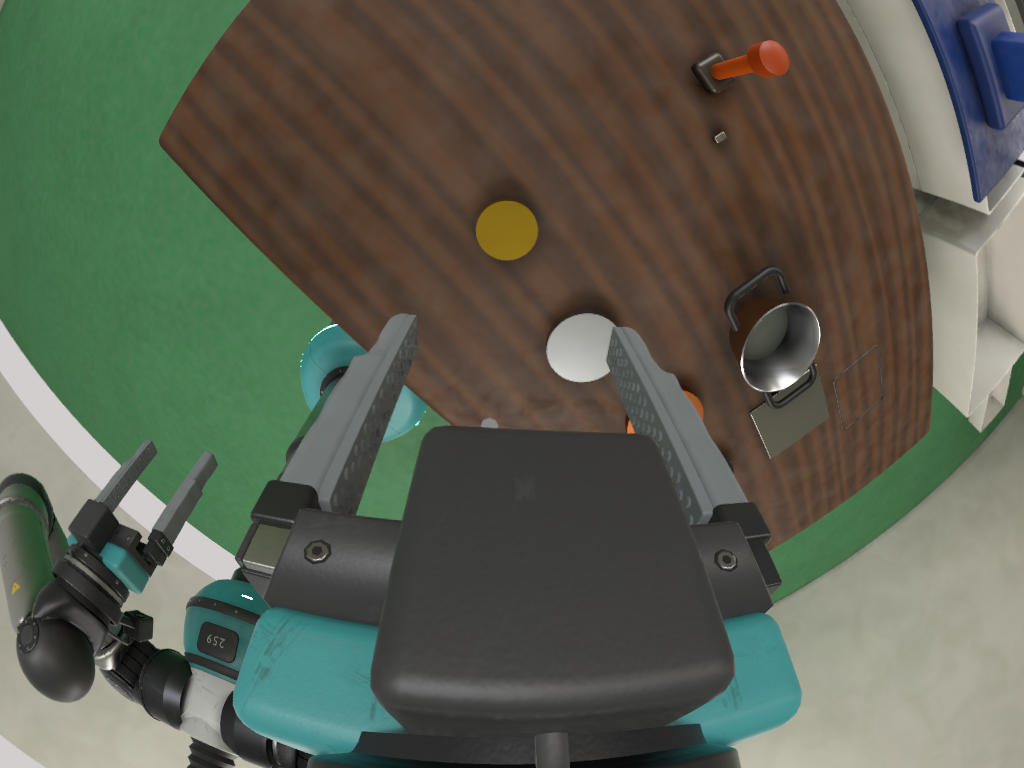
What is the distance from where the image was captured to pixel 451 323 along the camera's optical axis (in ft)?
1.349

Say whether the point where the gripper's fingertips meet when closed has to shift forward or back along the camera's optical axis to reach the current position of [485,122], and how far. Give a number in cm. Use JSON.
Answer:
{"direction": "forward", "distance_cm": 13.7}

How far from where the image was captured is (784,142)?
0.297 m

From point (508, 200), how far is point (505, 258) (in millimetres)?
54

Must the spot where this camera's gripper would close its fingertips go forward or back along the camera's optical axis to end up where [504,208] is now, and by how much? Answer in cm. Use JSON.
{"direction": "forward", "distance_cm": 16.8}

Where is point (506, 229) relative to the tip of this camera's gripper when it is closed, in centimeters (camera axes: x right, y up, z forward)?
(-0.6, 12.0, 17.9)

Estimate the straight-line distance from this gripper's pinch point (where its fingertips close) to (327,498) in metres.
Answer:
0.108

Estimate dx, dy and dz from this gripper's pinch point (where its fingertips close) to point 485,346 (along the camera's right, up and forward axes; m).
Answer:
(-0.029, 0.020, 0.258)

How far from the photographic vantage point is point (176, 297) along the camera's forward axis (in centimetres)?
119.1

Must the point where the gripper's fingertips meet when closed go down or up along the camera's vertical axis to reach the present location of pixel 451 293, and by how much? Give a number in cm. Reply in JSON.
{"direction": "up", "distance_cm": 7.1}

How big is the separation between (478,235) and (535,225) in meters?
0.052

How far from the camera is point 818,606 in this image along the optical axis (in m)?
2.336

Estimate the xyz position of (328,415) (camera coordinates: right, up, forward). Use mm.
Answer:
(-49, -8, 101)

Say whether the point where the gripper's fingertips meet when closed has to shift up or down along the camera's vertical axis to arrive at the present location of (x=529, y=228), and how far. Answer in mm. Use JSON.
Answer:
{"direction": "up", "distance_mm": 121}

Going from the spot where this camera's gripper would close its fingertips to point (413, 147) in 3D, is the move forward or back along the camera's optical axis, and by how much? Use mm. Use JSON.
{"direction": "forward", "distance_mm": 147}

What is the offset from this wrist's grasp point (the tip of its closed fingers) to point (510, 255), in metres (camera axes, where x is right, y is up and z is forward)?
(-0.002, 0.099, 0.192)

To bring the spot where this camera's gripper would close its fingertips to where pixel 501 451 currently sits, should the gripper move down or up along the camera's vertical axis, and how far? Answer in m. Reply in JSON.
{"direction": "down", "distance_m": 0.027}

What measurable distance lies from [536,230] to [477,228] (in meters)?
0.053

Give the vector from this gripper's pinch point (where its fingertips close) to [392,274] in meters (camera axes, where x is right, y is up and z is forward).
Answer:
(-0.120, 0.090, 0.213)

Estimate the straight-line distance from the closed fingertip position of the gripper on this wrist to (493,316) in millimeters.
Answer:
246
